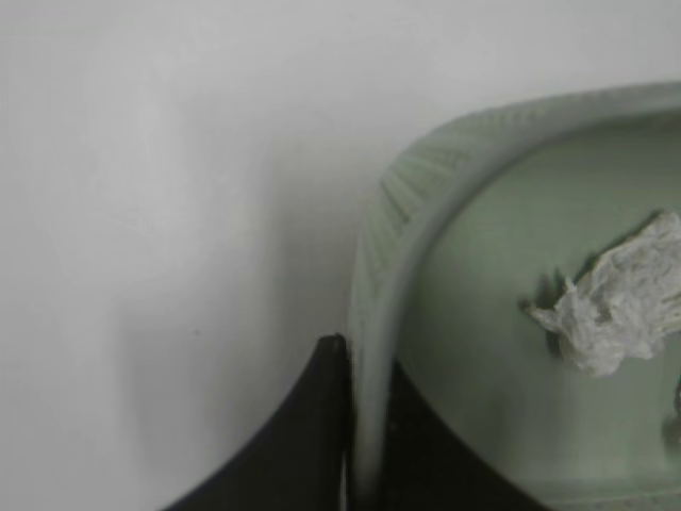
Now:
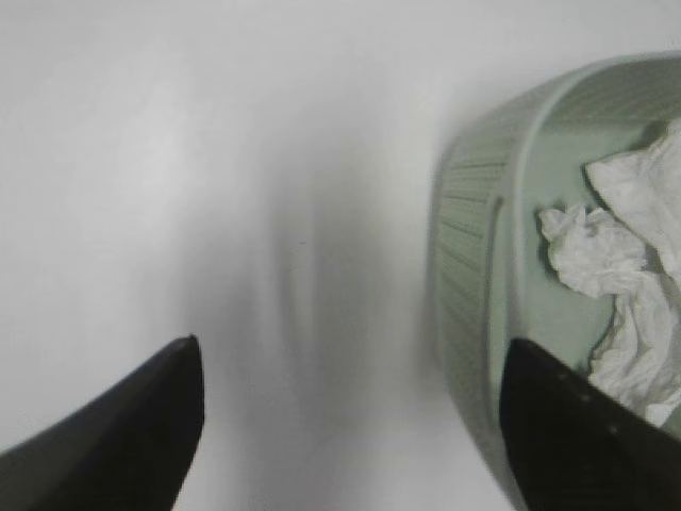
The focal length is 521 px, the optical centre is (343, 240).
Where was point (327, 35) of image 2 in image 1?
out of view
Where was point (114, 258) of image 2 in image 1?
out of view
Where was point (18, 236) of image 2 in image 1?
out of view
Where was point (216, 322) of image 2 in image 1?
out of view
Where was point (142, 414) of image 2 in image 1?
on the gripper
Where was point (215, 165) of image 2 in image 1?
out of view
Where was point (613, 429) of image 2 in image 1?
on the gripper
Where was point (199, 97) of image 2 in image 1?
out of view
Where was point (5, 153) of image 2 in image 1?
out of view
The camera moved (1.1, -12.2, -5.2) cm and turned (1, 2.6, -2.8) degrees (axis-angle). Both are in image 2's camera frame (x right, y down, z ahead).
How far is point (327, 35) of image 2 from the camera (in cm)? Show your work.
In image 1: out of view, so can't triangulate
Depth ≈ 19.8 cm
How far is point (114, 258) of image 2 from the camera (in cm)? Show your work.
In image 1: out of view, so can't triangulate
Depth ≈ 19.7 cm
